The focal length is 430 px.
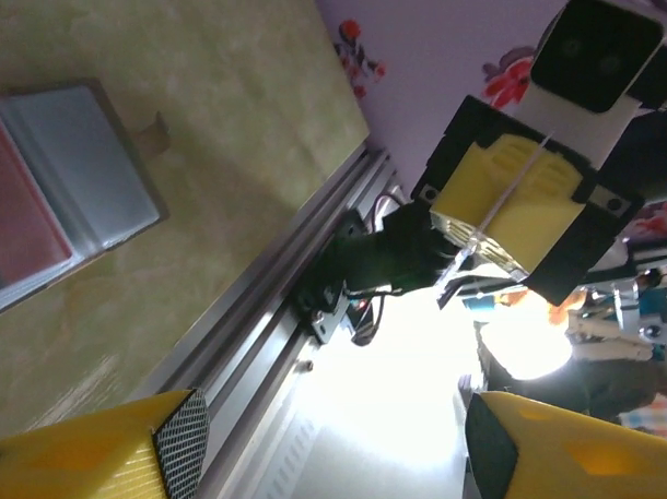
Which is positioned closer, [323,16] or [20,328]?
[20,328]

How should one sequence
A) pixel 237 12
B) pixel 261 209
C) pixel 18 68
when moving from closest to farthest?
pixel 18 68 < pixel 261 209 < pixel 237 12

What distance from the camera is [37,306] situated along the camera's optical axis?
227 millimetres

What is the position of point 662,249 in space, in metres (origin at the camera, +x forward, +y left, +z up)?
(0.661, -0.510, 0.000)

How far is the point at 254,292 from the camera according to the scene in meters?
0.38

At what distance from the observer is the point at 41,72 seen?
0.843 ft

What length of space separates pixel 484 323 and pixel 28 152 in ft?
2.90

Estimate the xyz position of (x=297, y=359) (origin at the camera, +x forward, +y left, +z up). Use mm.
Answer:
(410, 34, -106)

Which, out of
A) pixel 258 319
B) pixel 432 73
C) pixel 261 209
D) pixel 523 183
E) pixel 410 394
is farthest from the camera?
pixel 432 73

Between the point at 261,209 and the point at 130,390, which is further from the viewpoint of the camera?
the point at 261,209

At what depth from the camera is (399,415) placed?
56.6 cm

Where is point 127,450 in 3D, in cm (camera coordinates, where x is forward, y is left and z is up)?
(6.4, 3.1, -3.0)

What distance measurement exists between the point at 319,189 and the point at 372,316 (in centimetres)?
17.2

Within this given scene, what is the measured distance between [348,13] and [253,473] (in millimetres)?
630

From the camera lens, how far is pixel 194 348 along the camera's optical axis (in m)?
0.31

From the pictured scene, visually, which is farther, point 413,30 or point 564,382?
point 564,382

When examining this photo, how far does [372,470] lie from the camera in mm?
478

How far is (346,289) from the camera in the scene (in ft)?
1.56

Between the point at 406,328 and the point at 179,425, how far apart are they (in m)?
0.59

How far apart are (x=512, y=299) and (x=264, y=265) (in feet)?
2.12

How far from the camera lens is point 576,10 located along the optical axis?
18.5cm

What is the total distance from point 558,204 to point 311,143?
1.298 feet

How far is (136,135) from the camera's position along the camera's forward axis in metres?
0.30
